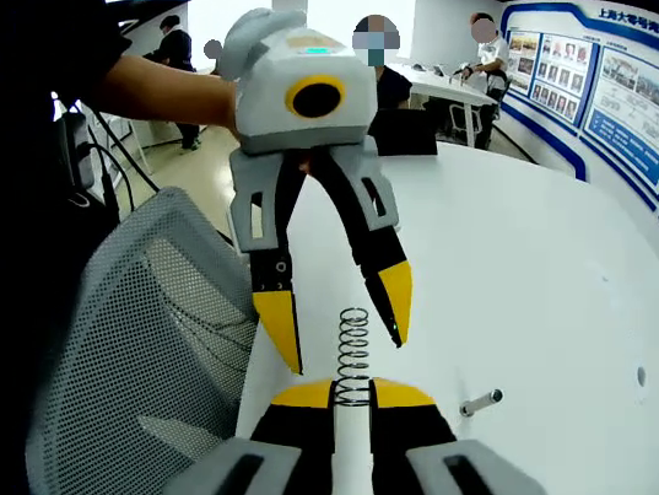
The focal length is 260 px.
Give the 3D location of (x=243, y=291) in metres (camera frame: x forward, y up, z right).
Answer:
(0.284, -0.050, -0.100)

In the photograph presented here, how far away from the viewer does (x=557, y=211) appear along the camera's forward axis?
0.425m

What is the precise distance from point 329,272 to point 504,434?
277 millimetres

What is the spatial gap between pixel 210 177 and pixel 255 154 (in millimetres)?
2299

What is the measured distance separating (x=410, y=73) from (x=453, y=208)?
2.584 m

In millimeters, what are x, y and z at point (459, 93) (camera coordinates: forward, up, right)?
(1579, 1222, 977)

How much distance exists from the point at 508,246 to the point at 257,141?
1.294 feet

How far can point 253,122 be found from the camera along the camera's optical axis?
11.6 centimetres

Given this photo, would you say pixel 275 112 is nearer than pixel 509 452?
Yes

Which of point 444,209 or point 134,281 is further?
point 444,209

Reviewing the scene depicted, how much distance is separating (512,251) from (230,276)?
405 millimetres

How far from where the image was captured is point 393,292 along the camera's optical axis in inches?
5.47

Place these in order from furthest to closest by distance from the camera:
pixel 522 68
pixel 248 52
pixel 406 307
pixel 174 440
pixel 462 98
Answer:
1. pixel 522 68
2. pixel 462 98
3. pixel 174 440
4. pixel 406 307
5. pixel 248 52

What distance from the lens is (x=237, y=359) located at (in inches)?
10.21

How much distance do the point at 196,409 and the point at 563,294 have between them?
20.08 inches

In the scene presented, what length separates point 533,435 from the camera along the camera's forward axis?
0.488 feet

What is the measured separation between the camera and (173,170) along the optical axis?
2.321 m

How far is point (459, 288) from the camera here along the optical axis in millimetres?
294

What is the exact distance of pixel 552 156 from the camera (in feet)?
6.684

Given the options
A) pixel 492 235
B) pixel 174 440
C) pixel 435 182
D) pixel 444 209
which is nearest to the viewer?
pixel 174 440

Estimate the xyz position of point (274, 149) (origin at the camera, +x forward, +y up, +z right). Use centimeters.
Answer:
(14.2, 5.7, -3.3)

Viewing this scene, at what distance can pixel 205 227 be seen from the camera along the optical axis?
24.2 centimetres
